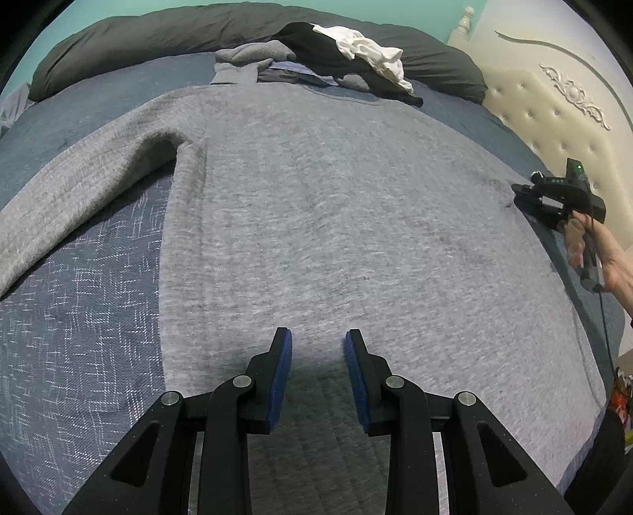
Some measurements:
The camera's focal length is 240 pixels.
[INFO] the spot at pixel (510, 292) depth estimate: 19 cm
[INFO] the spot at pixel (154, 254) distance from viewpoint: 13 cm
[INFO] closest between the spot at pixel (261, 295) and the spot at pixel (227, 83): the spot at pixel (261, 295)
